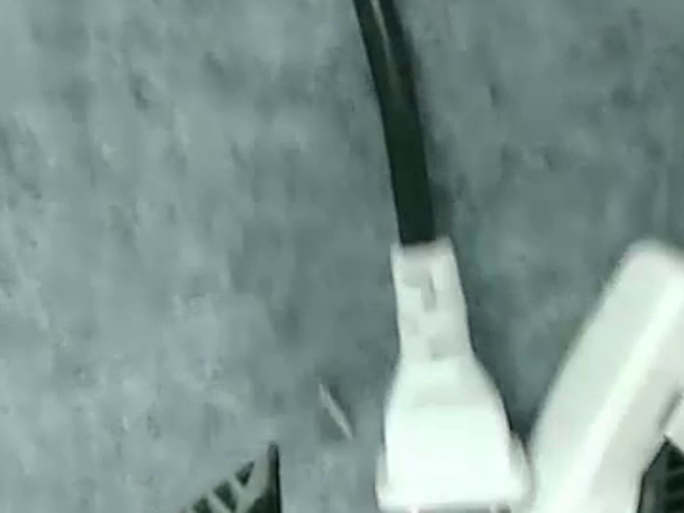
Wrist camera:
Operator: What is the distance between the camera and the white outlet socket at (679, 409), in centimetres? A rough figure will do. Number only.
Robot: 12
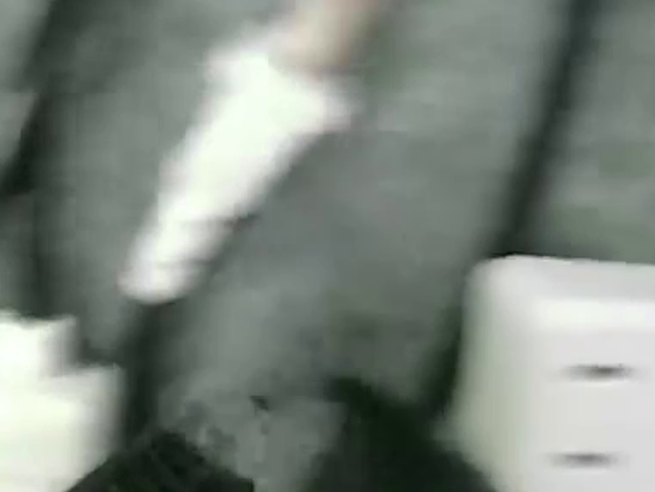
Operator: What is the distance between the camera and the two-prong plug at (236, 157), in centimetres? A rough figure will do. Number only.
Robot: 10
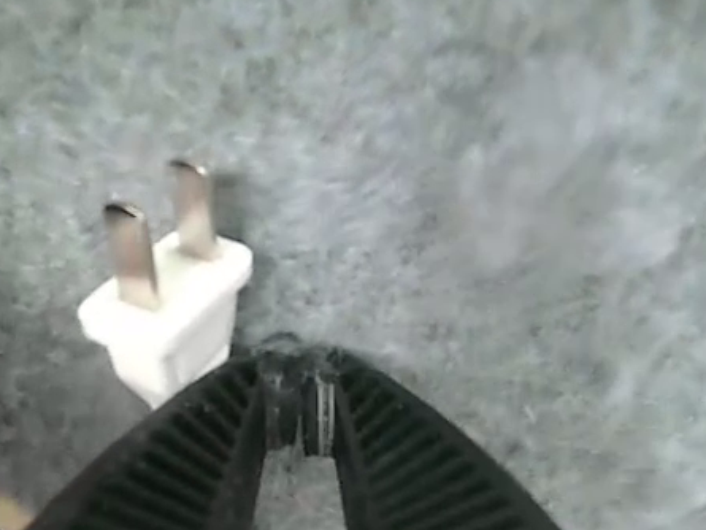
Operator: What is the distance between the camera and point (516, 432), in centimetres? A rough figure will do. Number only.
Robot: 13
